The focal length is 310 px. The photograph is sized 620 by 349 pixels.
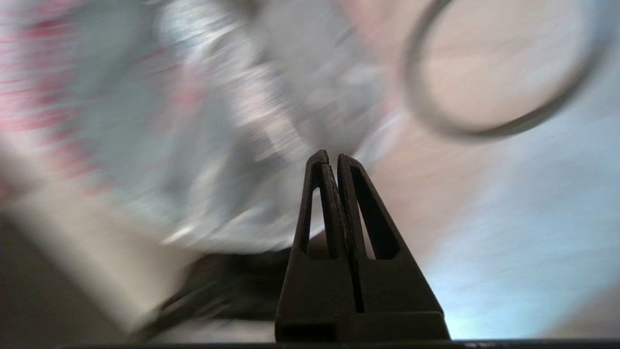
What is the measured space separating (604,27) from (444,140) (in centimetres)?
24.3

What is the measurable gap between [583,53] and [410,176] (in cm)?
30.1

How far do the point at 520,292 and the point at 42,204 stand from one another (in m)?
1.115

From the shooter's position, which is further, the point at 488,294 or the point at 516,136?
the point at 488,294

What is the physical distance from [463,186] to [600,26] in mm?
297

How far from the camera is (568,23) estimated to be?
1.342 feet

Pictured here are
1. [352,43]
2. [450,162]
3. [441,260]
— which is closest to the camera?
[352,43]

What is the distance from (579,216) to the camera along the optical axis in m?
0.616

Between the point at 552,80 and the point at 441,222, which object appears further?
the point at 441,222

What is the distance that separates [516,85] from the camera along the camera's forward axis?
0.464 metres

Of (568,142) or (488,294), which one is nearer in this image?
(568,142)

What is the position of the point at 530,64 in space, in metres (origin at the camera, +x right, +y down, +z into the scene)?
(0.316, -0.162, 0.443)

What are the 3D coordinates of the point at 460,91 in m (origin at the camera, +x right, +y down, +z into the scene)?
(0.231, -0.131, 0.476)

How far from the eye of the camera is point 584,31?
413 mm

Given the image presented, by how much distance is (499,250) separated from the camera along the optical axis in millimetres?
689

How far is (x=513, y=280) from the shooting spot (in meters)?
0.750

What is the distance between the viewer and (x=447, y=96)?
0.483 metres

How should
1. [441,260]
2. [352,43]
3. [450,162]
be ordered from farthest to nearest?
[441,260] → [450,162] → [352,43]

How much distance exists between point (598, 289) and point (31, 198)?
1296 mm

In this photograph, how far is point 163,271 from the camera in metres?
0.777

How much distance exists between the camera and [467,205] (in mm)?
613

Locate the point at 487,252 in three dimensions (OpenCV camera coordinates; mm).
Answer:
(398, 171, 695)

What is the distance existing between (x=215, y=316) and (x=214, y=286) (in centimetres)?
5.3
